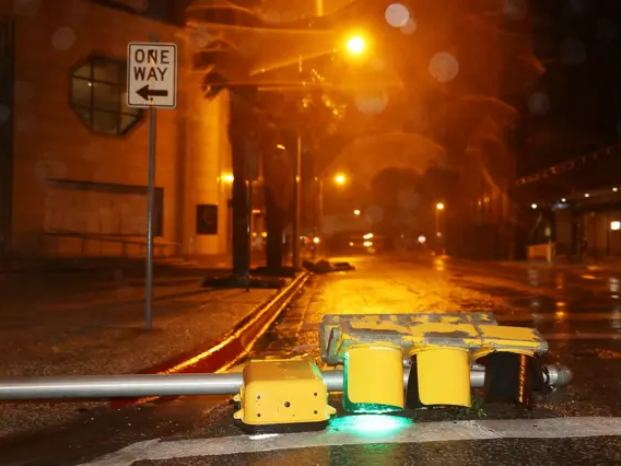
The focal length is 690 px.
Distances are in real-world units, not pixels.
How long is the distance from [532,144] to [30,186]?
29.3 m

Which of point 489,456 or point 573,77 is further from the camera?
point 573,77

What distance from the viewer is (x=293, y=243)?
26.1 m

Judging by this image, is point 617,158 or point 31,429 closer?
point 31,429

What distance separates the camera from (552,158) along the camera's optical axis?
42025mm

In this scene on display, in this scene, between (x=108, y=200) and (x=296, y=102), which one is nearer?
(x=296, y=102)

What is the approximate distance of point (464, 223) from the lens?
50046 millimetres

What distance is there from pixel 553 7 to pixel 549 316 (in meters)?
29.6

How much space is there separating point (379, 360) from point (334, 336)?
0.58 m

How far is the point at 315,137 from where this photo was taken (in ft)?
87.3

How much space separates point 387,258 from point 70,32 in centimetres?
2465

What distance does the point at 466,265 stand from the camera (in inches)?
1344

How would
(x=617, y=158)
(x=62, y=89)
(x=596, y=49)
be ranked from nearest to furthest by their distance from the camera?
(x=62, y=89) < (x=617, y=158) < (x=596, y=49)

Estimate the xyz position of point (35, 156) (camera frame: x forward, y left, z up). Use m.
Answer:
(23.84, 9.39, 2.60)

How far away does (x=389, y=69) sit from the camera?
2052cm

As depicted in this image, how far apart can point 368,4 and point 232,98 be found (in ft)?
14.3

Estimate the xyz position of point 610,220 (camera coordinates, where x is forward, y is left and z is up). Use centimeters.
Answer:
(4086, -1790, 75)

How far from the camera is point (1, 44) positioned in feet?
74.5

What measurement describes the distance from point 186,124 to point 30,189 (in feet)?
29.8

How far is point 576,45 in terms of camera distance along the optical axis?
38.6 m

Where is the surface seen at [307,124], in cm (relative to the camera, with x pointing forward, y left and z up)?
(2335, 9, 367)

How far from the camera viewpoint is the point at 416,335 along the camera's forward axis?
17.7 ft

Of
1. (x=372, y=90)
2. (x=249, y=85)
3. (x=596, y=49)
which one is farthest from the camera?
(x=596, y=49)
